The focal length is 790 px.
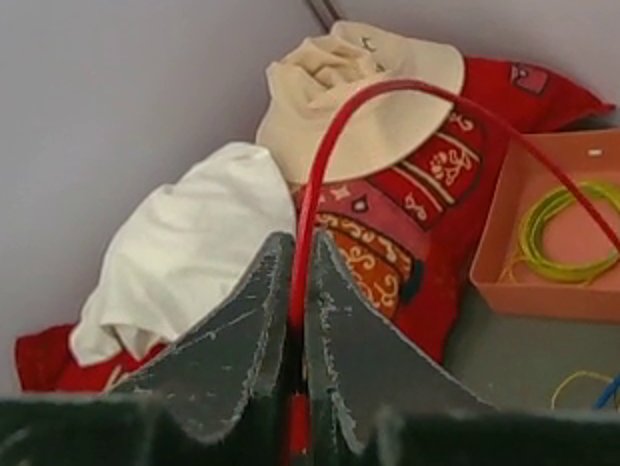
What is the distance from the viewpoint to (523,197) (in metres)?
0.895

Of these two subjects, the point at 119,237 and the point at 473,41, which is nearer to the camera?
the point at 119,237

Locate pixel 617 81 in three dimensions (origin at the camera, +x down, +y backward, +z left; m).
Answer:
(-0.173, -0.872, -0.350)

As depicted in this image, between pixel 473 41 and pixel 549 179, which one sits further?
pixel 473 41

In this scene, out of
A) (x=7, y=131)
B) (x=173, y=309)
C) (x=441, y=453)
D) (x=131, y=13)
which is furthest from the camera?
(x=131, y=13)

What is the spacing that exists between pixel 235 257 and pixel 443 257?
21.6 cm

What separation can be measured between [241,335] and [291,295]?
0.061ft

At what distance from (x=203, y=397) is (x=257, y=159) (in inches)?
30.96

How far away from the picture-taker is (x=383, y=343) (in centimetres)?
9.3

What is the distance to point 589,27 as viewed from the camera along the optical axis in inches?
32.59

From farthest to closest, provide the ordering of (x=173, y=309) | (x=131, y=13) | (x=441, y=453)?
(x=131, y=13)
(x=173, y=309)
(x=441, y=453)

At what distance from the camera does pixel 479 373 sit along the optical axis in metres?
0.806

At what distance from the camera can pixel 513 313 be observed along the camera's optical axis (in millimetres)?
820

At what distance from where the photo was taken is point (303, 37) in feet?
3.536

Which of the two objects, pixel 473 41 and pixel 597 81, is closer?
pixel 597 81

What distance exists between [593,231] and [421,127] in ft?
0.702

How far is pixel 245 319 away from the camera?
10.0 cm

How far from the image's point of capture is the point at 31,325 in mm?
921

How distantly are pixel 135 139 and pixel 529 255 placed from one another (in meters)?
0.479

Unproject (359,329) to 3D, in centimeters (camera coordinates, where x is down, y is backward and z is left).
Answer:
(1.1, -9.7, -0.6)

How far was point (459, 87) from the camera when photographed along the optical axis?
84.9cm

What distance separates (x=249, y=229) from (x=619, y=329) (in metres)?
0.370

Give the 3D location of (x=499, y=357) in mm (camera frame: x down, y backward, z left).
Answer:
(123, -806, -191)
